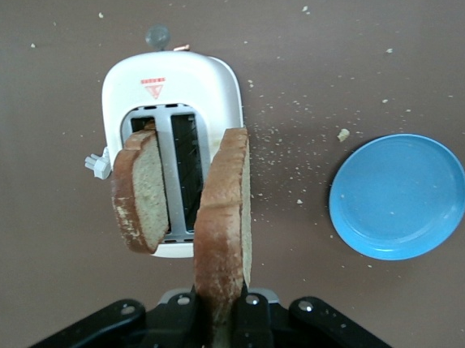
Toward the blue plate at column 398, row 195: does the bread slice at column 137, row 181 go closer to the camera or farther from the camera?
farther

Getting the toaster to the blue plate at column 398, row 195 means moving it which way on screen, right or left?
right

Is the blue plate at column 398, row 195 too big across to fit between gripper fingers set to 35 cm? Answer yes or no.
no

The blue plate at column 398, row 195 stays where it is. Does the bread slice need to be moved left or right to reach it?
right

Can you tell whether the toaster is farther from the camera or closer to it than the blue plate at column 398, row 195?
closer

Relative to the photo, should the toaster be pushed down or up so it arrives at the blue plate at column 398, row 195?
down

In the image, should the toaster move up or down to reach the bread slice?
down

